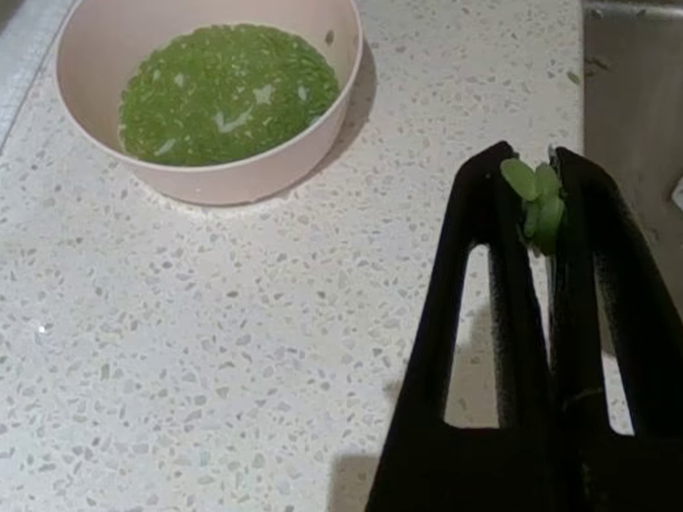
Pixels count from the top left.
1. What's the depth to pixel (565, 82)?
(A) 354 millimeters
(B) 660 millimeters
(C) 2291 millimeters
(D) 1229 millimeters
A
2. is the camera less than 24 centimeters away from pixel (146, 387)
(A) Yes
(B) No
B
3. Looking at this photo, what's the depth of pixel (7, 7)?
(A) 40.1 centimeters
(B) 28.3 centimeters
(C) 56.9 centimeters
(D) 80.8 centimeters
A
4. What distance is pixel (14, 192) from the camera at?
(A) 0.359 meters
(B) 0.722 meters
A
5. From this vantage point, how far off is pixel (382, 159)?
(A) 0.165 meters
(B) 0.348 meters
B
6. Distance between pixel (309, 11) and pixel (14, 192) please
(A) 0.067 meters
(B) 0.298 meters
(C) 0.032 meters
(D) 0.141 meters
D
